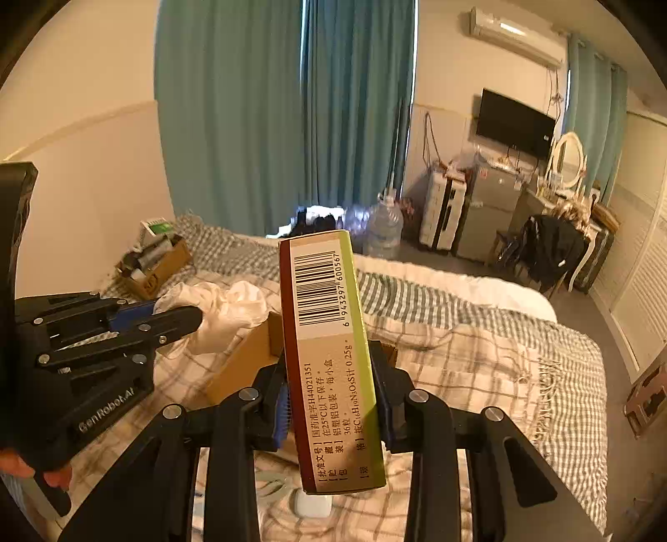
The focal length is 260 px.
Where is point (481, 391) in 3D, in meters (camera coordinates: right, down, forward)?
(0.258, 0.195, 0.364)

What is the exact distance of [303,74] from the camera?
167.8cm

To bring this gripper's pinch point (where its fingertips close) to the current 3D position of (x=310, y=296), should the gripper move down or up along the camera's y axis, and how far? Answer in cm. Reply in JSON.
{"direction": "up", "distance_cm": 3.0}

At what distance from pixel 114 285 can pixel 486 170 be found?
7.177 feet

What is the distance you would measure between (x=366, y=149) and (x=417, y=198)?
0.639m

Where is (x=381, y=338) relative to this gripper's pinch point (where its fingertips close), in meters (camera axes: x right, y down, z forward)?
(0.090, 0.073, 0.338)

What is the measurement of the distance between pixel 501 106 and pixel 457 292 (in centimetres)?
187.5

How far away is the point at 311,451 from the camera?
7.3cm

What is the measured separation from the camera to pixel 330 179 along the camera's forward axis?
2.330m

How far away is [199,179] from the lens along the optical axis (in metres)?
1.047

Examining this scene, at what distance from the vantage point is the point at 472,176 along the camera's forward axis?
5.340 feet

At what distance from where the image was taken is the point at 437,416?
2.50 inches

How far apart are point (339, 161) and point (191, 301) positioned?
7.683 ft

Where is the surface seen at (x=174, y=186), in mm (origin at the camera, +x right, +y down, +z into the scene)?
(-682, -400, 900)

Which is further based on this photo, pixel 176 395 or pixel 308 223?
pixel 308 223

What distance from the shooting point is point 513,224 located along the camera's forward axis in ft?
5.646

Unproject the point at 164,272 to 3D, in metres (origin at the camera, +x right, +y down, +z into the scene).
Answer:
(-0.473, -0.021, 0.608)

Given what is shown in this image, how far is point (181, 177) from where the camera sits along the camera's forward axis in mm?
921

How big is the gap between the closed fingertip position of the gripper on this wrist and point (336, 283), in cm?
4.7

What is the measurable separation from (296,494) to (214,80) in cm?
149.8

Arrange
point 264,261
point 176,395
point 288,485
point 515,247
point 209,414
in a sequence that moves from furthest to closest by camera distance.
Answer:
point 515,247
point 264,261
point 176,395
point 288,485
point 209,414

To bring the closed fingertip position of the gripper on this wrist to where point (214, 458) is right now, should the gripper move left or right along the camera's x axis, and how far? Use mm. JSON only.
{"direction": "left", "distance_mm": 31}

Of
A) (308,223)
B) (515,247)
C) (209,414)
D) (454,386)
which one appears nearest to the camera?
(209,414)

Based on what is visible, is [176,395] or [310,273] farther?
[176,395]

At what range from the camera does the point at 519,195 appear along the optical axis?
1538 mm

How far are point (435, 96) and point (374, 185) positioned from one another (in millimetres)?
1036

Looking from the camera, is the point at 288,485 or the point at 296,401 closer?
the point at 296,401
